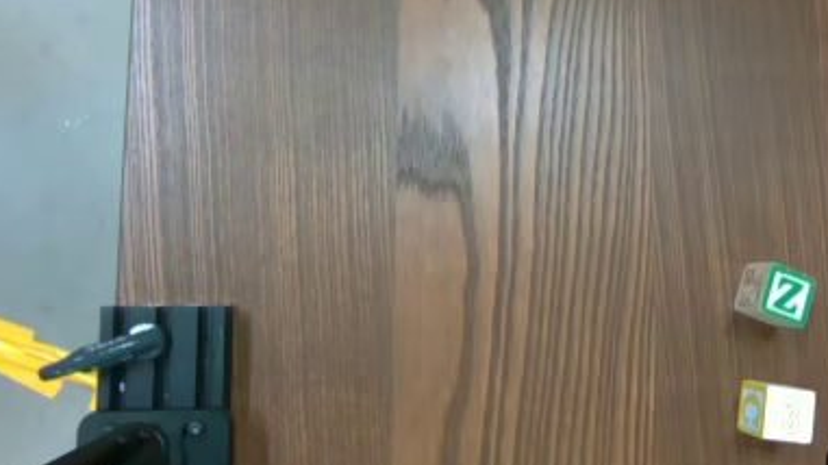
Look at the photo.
Input: Please check if the green-faced cube @ (776, 290)'s width goes beyond 4 in.
Output: Nope
Input: What is the direct line distance between the pale whitish block @ (776, 416) and the green-faced cube @ (776, 290)? Round it.
Output: 3 in
Input: Check whether the pale whitish block @ (776, 416) measures more than 0.6 in from side to side.
Output: Yep
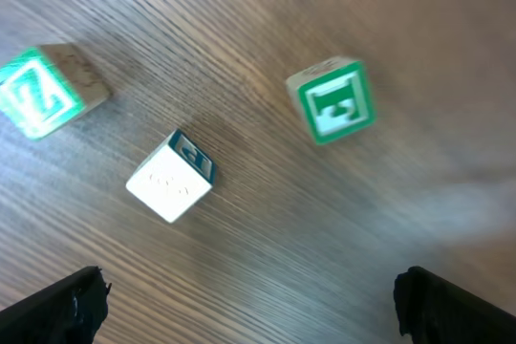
Input: What is the direct line distance between the pale whitish block @ (171, 181) and the green-faced cube @ (328, 89)? Round it.
Output: 3 in
